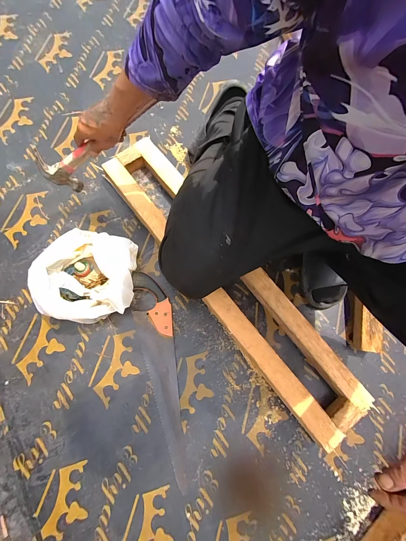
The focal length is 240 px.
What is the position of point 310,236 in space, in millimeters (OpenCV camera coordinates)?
(175, -56, 388)

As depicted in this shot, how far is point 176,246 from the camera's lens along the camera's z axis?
429mm

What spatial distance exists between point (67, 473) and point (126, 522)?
153mm

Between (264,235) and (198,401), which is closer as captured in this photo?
(264,235)

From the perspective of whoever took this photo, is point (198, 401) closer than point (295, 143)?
No

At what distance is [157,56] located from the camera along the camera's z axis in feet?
1.018

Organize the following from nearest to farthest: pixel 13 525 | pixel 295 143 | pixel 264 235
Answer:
pixel 295 143, pixel 264 235, pixel 13 525

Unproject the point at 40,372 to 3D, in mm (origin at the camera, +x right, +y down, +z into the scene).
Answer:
(-365, 229, 536)

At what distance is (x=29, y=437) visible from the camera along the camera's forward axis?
505mm

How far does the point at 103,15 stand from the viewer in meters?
0.825

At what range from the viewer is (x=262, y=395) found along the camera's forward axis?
0.558 meters

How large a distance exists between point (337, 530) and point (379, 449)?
0.611ft

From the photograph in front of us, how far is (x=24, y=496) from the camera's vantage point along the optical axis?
1.593 feet

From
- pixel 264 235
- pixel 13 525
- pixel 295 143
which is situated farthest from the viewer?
pixel 13 525

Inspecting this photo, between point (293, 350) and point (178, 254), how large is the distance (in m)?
0.379

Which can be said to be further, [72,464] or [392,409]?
[392,409]

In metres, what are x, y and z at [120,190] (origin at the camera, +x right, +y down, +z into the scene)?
(-0.211, -0.204, 0.608)

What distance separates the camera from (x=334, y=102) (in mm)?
169

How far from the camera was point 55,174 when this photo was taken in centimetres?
52.1

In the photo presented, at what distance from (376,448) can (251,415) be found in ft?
0.974

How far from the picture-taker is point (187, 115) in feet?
2.404

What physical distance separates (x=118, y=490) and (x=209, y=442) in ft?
0.665

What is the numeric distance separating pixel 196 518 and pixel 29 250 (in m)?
0.714
